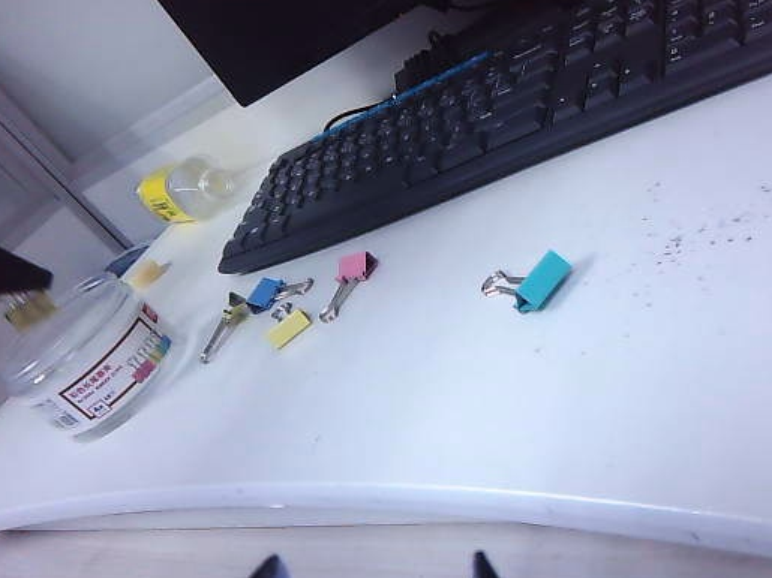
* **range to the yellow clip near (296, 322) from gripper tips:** 320 millimeters.
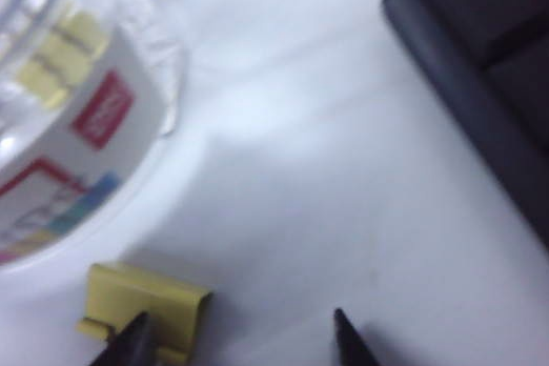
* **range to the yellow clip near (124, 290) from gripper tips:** 28 millimeters.
